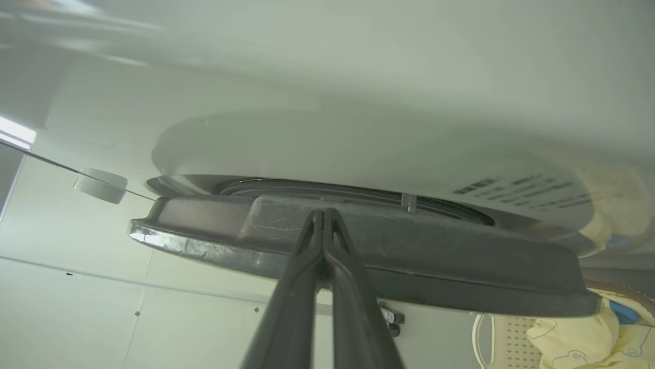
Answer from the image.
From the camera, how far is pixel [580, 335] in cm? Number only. 35.4
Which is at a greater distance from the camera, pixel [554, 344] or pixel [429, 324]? pixel [429, 324]
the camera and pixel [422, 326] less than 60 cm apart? nope
